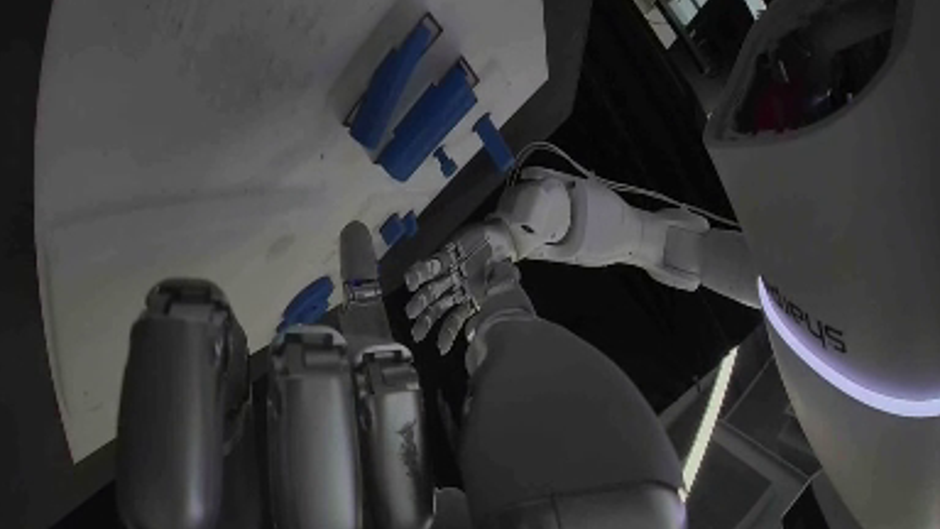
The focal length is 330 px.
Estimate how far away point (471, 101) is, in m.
0.166
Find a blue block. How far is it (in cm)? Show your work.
Position in the image: (446, 101)
Endpoints: (386, 171), (471, 73)
Apparent span = sqrt((471 - 386)^2 + (171 - 73)^2) = 130 px
Actual span: about 6.4 cm
Depth = focal length * actual span / apparent span = 330 * 6.4 / 130 = 16.2 cm
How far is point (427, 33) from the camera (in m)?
0.122
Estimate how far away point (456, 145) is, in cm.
29.8
